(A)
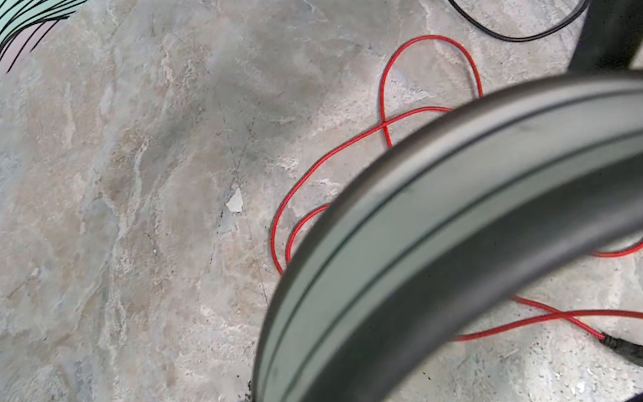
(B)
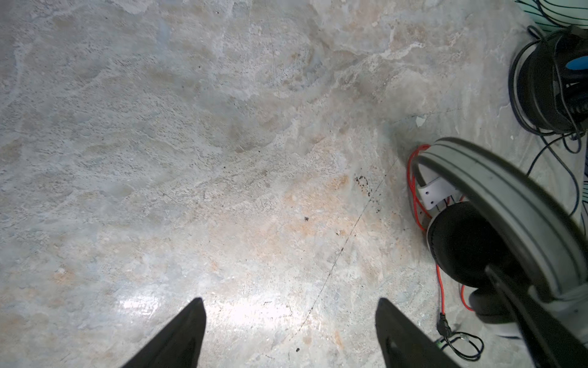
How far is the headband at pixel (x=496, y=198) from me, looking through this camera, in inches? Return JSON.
{"result_in": 6.2}
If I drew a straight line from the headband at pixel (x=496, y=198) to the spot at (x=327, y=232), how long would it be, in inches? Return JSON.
{"result_in": 6.1}
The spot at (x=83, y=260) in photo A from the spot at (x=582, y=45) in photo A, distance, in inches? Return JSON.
{"result_in": 15.2}
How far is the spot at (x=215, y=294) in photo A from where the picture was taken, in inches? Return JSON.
{"result_in": 13.8}
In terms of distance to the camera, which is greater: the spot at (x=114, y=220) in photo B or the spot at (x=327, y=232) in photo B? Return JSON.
{"result": "spot at (x=327, y=232) in photo B"}
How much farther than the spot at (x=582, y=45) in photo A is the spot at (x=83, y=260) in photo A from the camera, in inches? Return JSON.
{"result_in": 10.4}
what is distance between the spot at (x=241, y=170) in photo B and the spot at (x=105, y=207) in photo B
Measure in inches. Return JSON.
{"result_in": 4.7}
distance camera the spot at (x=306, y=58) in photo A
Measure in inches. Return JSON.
{"result_in": 16.5}
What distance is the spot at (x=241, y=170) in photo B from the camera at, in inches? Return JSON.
{"result_in": 8.6}
